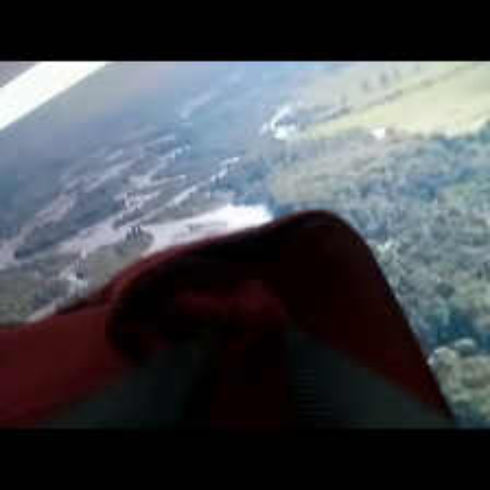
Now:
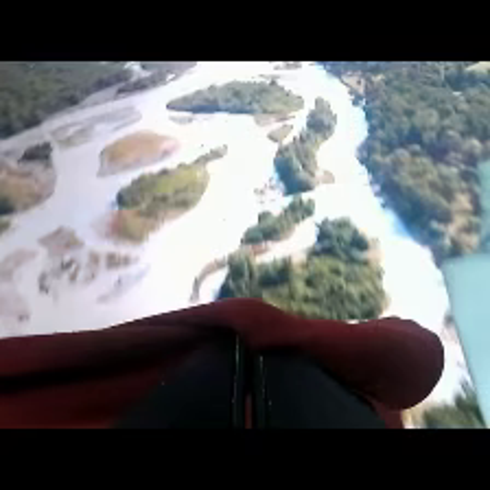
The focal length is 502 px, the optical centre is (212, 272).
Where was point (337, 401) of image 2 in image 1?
on the gripper
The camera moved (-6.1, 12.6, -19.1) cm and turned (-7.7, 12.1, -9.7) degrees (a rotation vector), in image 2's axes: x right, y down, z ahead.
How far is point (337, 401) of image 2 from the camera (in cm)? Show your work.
In image 1: it moves with the camera, so can't triangulate
Depth ≈ 11.3 cm
